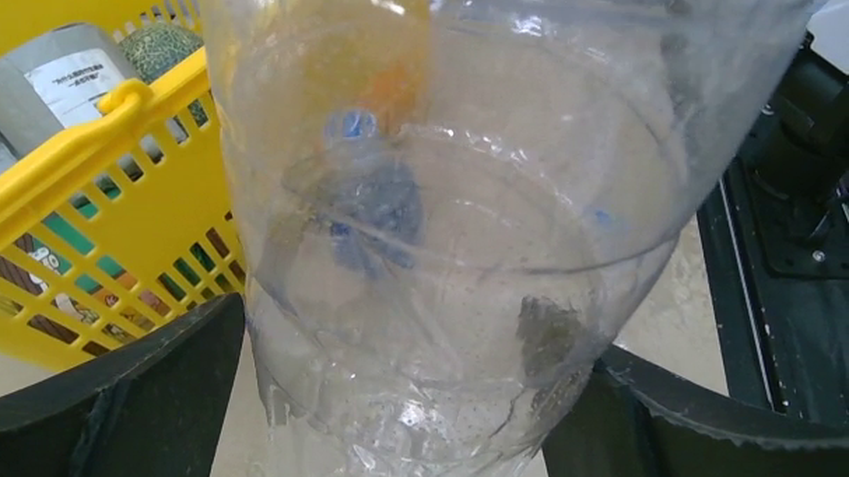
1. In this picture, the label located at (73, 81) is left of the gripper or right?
left
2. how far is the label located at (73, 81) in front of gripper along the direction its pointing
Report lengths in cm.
25.9 centimetres
